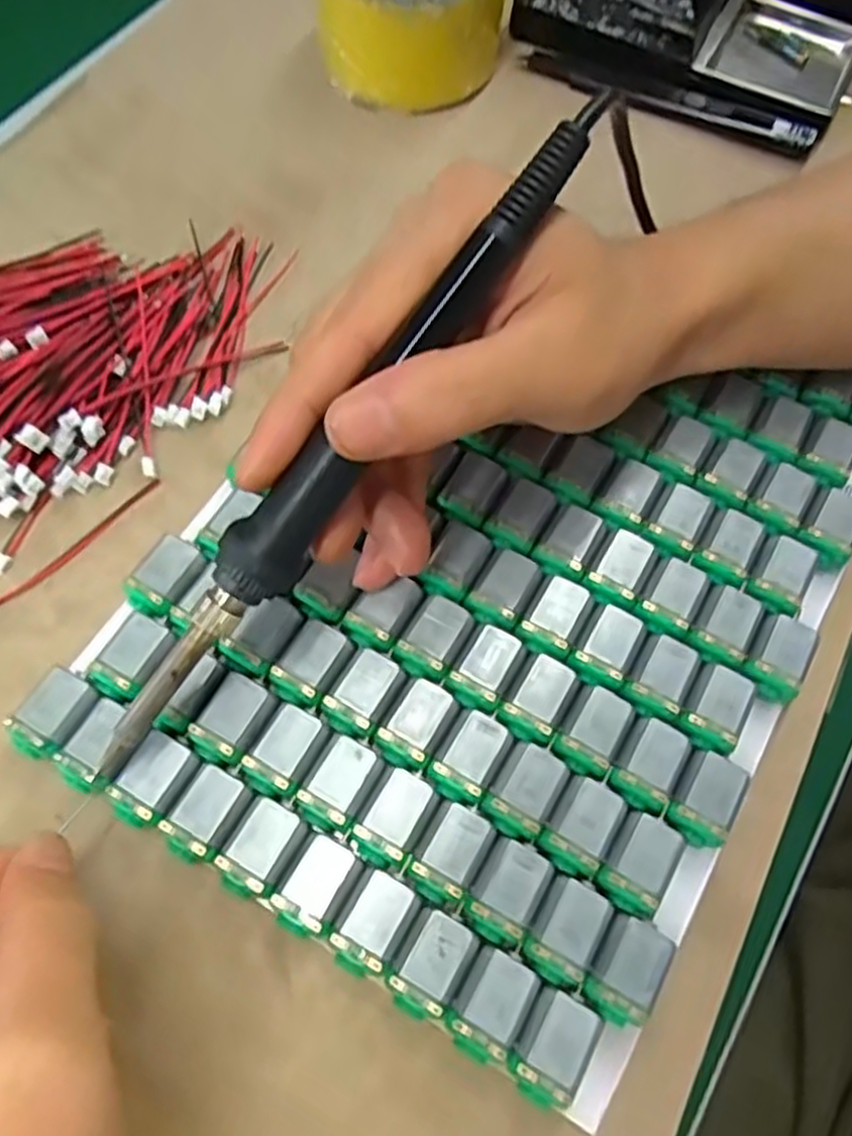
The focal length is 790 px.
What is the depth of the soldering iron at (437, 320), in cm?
20.7
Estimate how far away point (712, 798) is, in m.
0.234
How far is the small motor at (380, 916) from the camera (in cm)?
22.6
